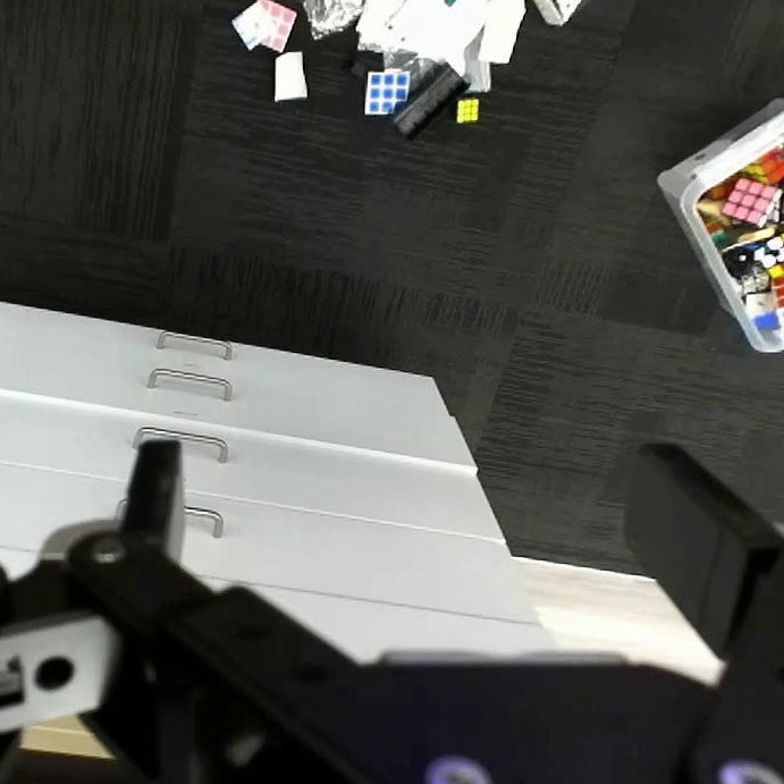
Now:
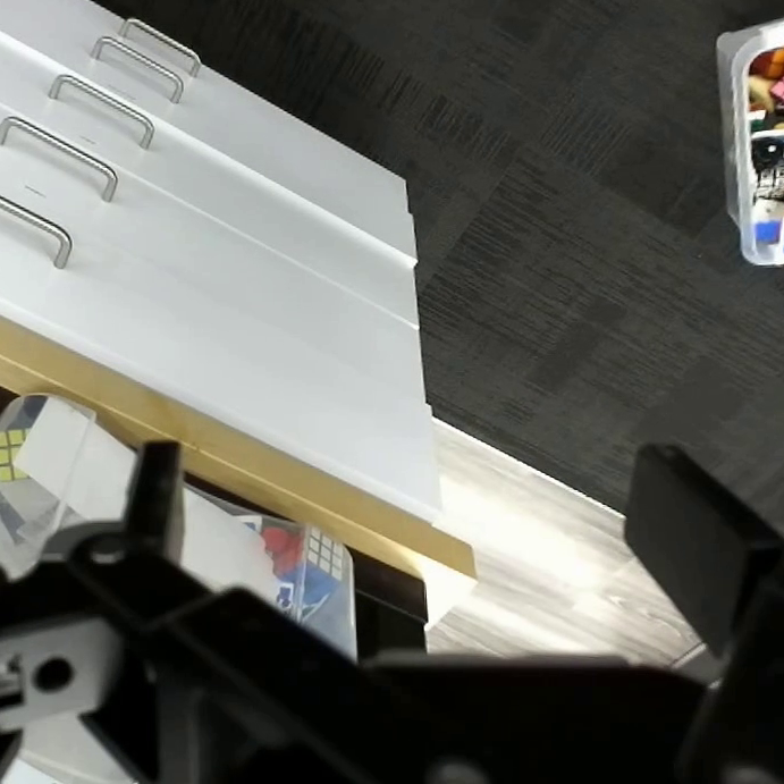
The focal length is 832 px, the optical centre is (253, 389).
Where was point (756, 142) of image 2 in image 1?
[725, 255]
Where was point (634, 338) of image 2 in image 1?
[683, 434]
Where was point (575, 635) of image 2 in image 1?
hidden
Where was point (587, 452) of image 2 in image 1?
hidden
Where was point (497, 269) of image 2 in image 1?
[536, 415]
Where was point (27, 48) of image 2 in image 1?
[100, 405]
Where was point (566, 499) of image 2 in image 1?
hidden
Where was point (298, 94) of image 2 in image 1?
[314, 330]
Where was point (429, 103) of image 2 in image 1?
[428, 303]
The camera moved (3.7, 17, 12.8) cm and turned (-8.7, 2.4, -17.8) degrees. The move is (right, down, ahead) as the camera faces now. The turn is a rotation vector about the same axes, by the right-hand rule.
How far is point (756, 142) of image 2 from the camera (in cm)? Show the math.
In image 1: (725, 255)
Lens distortion: small
With the camera's turn undone = (725, 255) rotated by (8.7, -2.4, 17.8) degrees = (728, 276)
Parallax in y = 276 - 142 = 134 px
Pixels from centre = 276 - 389 = -113 px
Depth = (focal length × move down - pixels from centre × move ahead) / parallax = (832 × 17 - (-113) × 12.8) / 134 = (14144 - (-1446.4)) / 134 = 15590.4 / 134 = 116.3 cm
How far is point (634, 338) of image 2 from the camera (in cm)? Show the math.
In image 1: (683, 434)
Lens distortion: small
With the camera's turn undone = (683, 434) rotated by (8.7, -2.4, 17.8) degrees = (623, 431)
Parallax in y = 431 - 338 = 93 px
Pixels from centre = 431 - 389 = 42 px
Depth = (focal length × move down - pixels from centre × move ahead) / parallax = (832 × 17 - 42 × 12.8) / 93 = (14144 - 537.6) / 93 = 13606.4 / 93 = 146.3 cm
